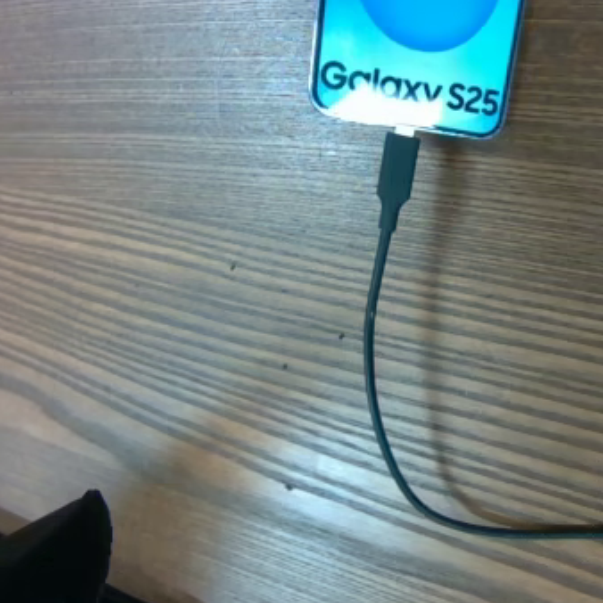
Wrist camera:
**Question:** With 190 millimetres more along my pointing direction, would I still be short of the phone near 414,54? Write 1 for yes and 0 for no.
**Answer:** 0

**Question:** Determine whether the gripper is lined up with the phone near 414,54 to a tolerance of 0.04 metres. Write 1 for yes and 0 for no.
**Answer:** 0

